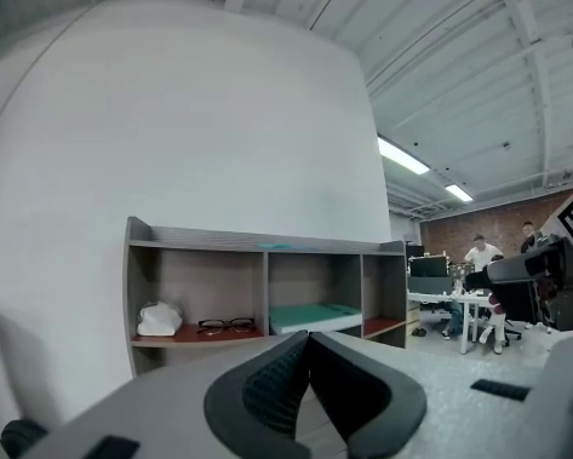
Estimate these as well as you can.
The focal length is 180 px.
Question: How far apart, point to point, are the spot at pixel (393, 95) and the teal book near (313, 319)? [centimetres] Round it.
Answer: 213 centimetres

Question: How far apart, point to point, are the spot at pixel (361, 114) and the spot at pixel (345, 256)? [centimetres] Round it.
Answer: 83 centimetres

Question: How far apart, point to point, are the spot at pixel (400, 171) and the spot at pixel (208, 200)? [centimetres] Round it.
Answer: 330 centimetres

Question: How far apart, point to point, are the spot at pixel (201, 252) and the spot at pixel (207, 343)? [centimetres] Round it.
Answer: 24 centimetres

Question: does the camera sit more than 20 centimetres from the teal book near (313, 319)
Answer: yes

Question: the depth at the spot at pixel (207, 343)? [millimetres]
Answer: 342 millimetres

